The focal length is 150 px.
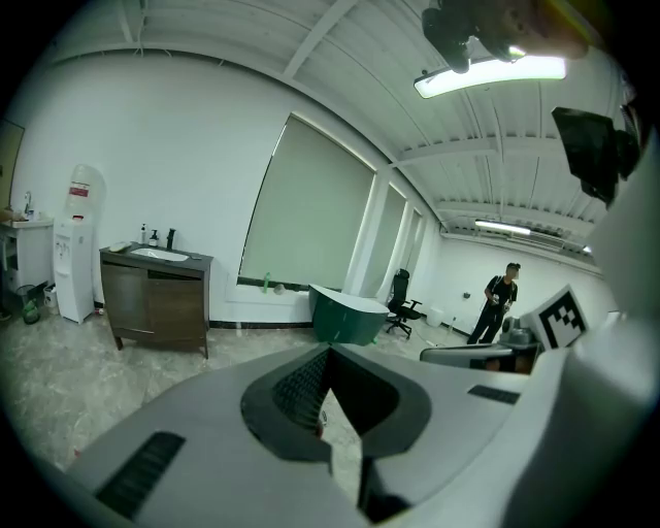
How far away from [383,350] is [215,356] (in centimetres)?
198.3

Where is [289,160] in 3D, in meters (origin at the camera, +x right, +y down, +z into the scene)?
(-0.455, -1.255, 1.599)

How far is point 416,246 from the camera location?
346.4cm

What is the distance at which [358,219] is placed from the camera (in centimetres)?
236.4

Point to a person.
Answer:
(499, 301)

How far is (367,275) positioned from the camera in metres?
2.75

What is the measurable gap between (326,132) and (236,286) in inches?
87.16

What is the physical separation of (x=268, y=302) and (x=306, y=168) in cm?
167.7

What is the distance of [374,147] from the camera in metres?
2.03

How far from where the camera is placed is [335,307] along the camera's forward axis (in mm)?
1498

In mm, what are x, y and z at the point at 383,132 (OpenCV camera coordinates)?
(788, -1930, 1759)

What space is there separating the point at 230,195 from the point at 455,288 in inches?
208.22

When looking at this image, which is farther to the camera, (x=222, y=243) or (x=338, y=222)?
(x=338, y=222)

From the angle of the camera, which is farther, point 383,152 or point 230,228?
point 383,152

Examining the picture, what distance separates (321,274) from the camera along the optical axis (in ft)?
7.28

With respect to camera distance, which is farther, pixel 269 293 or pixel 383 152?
pixel 383 152

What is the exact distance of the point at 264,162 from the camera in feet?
4.36

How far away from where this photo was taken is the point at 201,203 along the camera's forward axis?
1112mm
